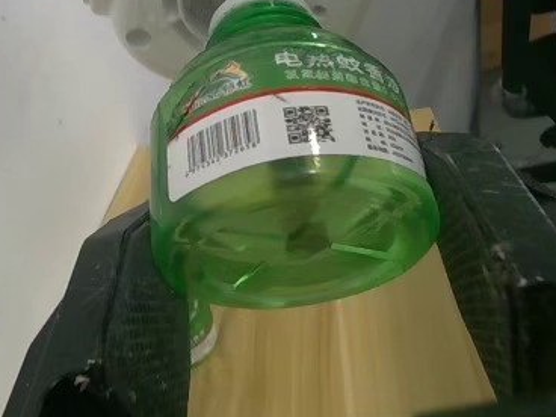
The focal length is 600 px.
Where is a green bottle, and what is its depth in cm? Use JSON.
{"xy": [293, 198], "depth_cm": 7.4}
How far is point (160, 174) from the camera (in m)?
0.082
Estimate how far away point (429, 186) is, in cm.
8.0
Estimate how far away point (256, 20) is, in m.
0.100
